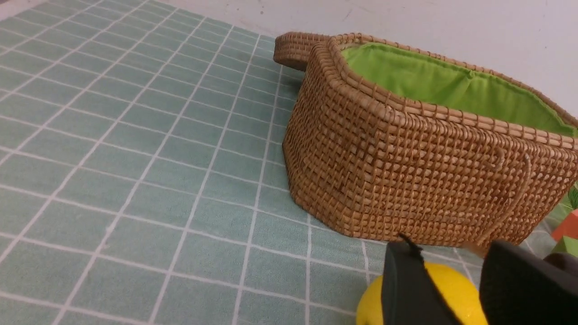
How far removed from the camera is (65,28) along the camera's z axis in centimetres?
51.2

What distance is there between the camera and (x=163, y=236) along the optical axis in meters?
0.290

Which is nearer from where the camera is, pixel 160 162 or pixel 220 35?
pixel 160 162

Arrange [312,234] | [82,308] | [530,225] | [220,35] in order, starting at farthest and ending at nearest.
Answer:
[220,35] > [530,225] > [312,234] > [82,308]

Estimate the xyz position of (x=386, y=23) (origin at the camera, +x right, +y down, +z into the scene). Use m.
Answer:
(0.158, -0.240, 0.681)

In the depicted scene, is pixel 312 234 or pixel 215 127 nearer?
pixel 312 234

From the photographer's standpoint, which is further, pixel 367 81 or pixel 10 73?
pixel 10 73

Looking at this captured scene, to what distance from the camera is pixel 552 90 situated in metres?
0.735

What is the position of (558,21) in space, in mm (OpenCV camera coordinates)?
(429, -235, 654)

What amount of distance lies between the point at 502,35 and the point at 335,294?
58.3 centimetres

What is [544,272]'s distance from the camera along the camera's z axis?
0.093 m

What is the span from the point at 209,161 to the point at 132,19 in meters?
0.345

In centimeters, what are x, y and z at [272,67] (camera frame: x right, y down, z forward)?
(-2.9, -15.3, 62.1)

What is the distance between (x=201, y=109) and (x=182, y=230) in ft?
0.621

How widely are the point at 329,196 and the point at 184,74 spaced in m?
0.275

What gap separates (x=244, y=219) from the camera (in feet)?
1.079

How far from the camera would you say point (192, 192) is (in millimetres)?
337

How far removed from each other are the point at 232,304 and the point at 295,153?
0.156 meters

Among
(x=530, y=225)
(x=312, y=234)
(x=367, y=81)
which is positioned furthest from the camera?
(x=530, y=225)

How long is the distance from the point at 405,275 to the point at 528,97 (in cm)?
43.1

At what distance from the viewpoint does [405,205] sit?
13.13 inches

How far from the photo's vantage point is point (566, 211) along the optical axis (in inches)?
19.85

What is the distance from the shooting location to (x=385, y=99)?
0.977 ft
